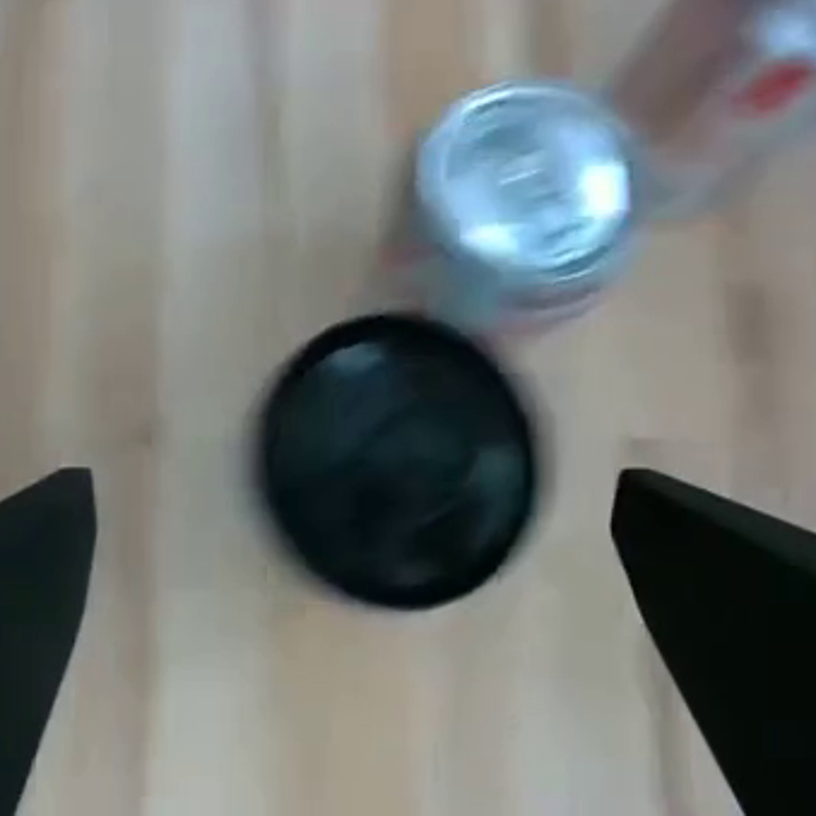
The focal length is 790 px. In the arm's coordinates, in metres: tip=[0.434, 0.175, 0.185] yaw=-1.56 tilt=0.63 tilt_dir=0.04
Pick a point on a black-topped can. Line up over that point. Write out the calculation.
Black-topped can: at (395, 458)
Where the gripper would land: (364, 524)
Gap right in the picture ≈ 0.006 m
Gap up in the picture ≈ 0.011 m
Picture right, in the arm's axes = (cos(yaw), sin(yaw)) = (cos(-1.56), sin(-1.56)) = (0.011, -1.000)
Picture up, in the arm's axes = (-sin(yaw), cos(yaw)) = (1.000, 0.011)
Move = gap right * picture right + gap up * picture up = 0.006 * (0.011, -1.000) + 0.011 * (1.000, 0.011) = (0.011, -0.006) m
New position = tip + move = (0.434, 0.175) + (0.011, -0.006) = (0.445, 0.169) m
Length of the move = sqrt(0.011^2 + (-0.006)^2) = 0.013 m
Lined up before moving (within 0.02 m)? 0.013 < 0.02, so yes
